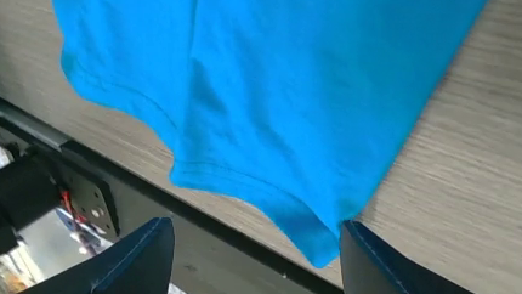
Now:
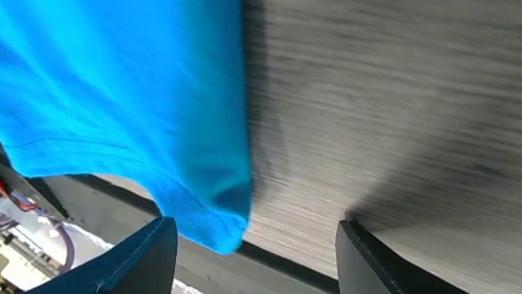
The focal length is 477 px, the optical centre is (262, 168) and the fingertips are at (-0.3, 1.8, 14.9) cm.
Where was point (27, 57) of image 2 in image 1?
[231, 108]
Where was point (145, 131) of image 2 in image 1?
[303, 170]
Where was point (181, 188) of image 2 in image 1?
[310, 214]
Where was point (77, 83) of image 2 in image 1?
[268, 131]
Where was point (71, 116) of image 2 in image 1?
[239, 151]
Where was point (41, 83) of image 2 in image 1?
[227, 125]
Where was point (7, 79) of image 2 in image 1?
[205, 118]
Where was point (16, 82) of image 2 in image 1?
[210, 121]
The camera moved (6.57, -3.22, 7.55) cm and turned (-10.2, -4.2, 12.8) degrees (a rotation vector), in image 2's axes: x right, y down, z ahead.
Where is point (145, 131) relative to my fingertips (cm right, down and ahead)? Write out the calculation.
In image 1: (303, 170)
Lens distortion: small
With the camera's turn undone = (303, 170) rotated by (10.2, 4.2, -12.8) degrees = (329, 71)
Disparity in x = 329 − 145 = 184 px
Pixels from centre = 329 − 262 = 67 px
Depth = (focal length × move right − pixels from centre × move ahead) / disparity = (477 × 6.57 − 67 × 7.55) / 184 = (3133.89 − 505.85) / 184 = 2628.04 / 184 = 14.3 cm
Right of the camera = (x − centre x) × depth / focal length = (145 − 262) × 14.3 / 477 = -3.5 cm
Down from the camera = (y − centre y) × depth / focal length = (131 − 168) × 14.3 / 477 = -1.1 cm
Offset = (right, down, depth) − fingertips = (-3.5, -1.1, 14.3) − (-0.3, 1.8, 14.9) = (-3.2, -2.9, -0.6) cm
Between the fingers? no
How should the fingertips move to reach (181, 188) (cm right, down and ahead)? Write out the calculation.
In image 1: (310, 214)
Lens distortion: small
With the camera's turn undone = (310, 214) rotated by (10.2, 4.2, -12.8) degrees = (345, 114)
Disparity in x = 345 − 181 = 164 px
Pixels from centre = 345 − 262 = 83 px
Depth = (focal length × move right − pixels from centre × move ahead) / disparity = (477 × 6.57 − 83 × 7.55) / 164 = (3133.89 − 626.65) / 164 = 2507.24 / 164 = 15.3 cm
Right of the camera = (x − centre x) × depth / focal length = (181 − 262) × 15.3 / 477 = -2.6 cm
Down from the camera = (y − centre y) × depth / focal length = (188 − 168) × 15.3 / 477 = 0.6 cm
Offset = (right, down, depth) − fingertips = (-2.6, 0.6, 15.3) − (-0.3, 1.8, 14.9) = (-2.3, -1.2, 0.4) cm
Between the fingers? maybe
